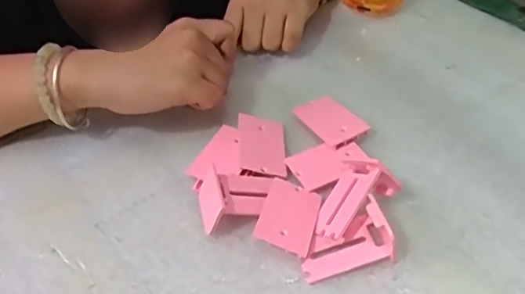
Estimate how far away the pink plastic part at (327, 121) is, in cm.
42.4
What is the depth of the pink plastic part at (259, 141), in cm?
40.7
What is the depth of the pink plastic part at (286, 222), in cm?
36.7
